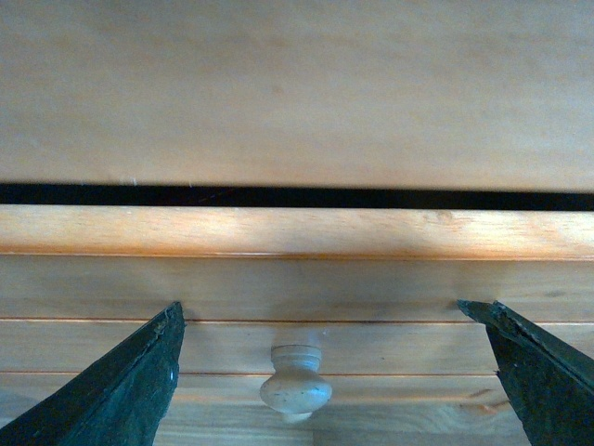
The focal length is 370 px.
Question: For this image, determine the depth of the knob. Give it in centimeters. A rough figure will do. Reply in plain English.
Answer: The z-distance from the camera to the knob is 11 cm.

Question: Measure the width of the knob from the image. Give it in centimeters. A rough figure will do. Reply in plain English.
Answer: A gripper closing on the knob needs an opening of about 2 cm.

